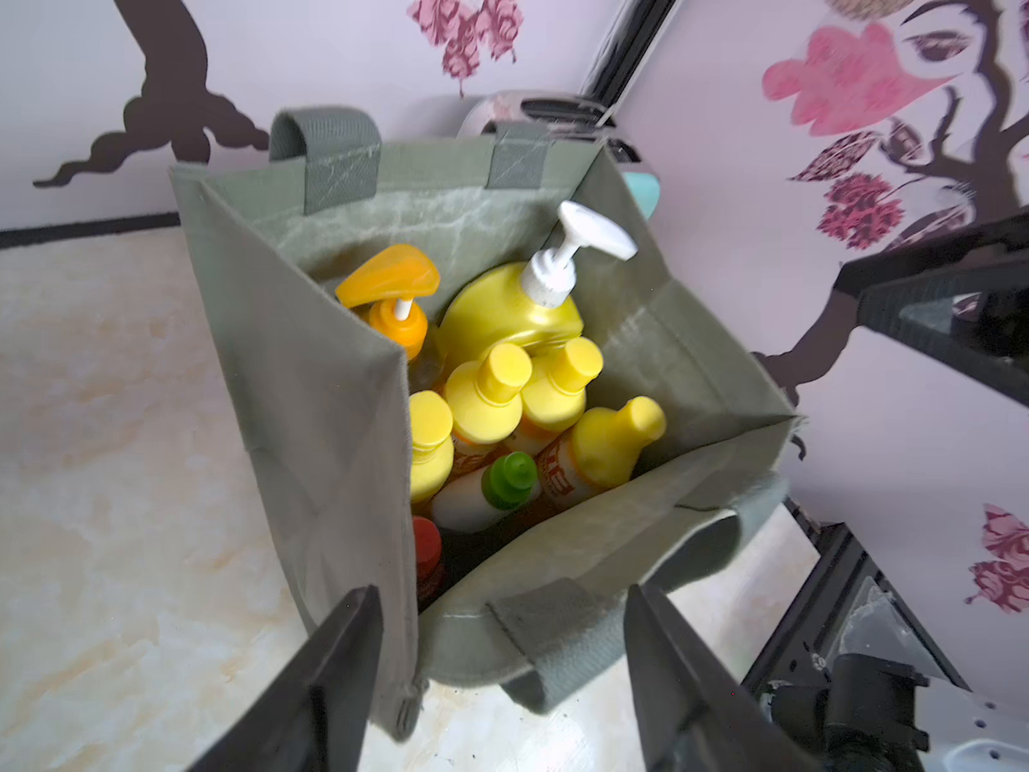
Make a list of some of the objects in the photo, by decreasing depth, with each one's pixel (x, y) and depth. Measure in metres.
yellow bottle: [529, 305], 0.308 m
yellow bottle: [554, 397], 0.294 m
yellow bottle: [600, 453], 0.292 m
yellow bottle: [483, 397], 0.264 m
yellow bottle: [391, 280], 0.218 m
yellow bottle: [431, 417], 0.217 m

